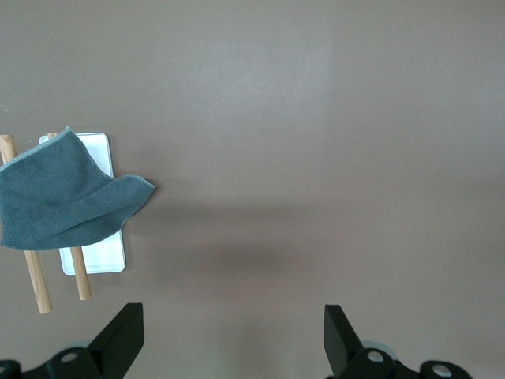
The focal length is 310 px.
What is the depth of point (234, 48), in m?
0.468
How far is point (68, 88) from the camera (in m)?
0.470
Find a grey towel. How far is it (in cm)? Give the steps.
Location: (60, 201)
Endpoints: (39, 146), (93, 243)
Size in pixels = √((93 − 39)² + (243 − 146)²) = 111 px
Physical size ≈ 15.8 cm
Distance = focal length × physical size ÷ size in pixels = 310 × 15.8 ÷ 111 = 44.1 cm
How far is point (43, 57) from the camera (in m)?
0.458
